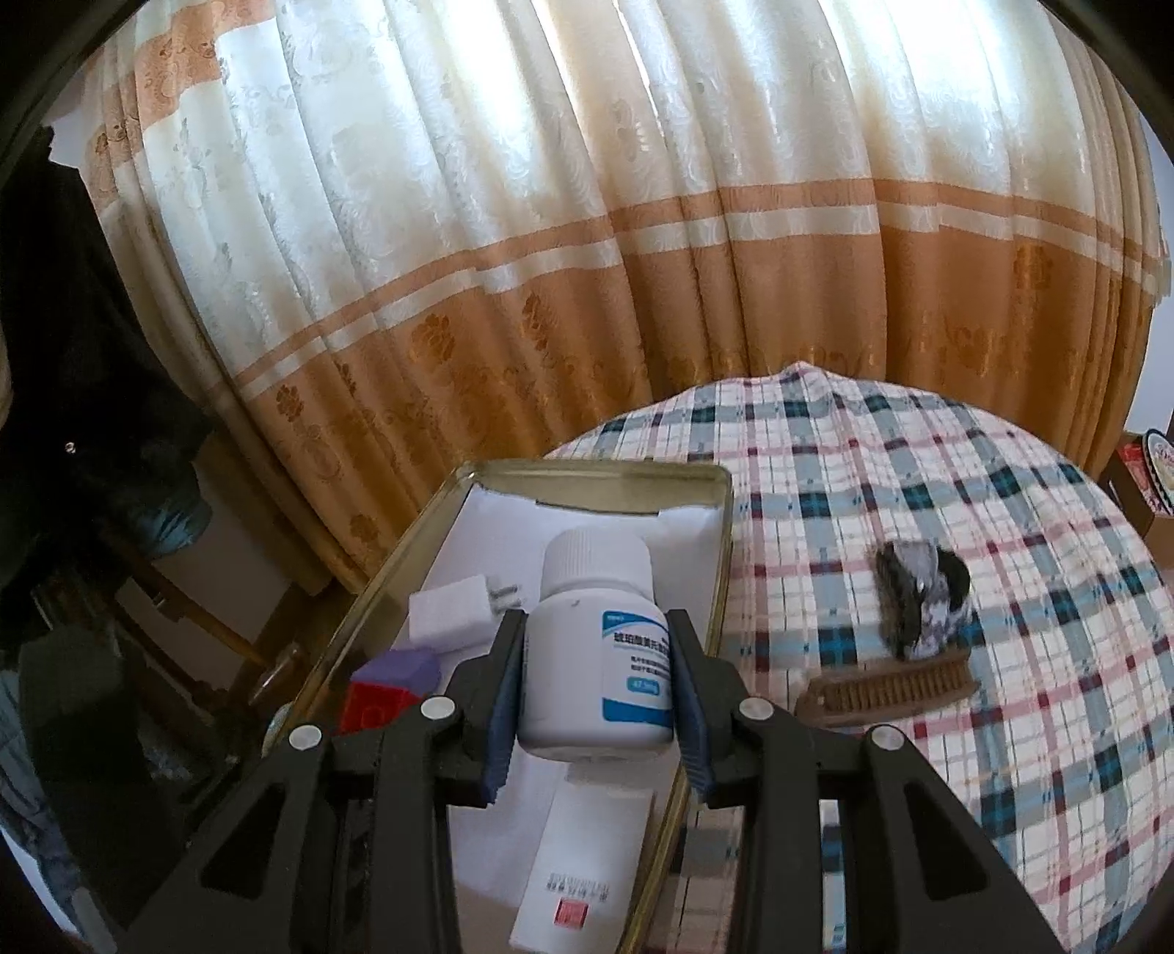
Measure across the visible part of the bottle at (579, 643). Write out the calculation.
True span ≈ 3.3 cm
Endpoints: (524, 643), (669, 643)
Span in pixels = 669 - 524 = 145 px
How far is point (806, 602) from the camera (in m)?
0.230
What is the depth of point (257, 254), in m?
0.554
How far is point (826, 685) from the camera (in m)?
0.178
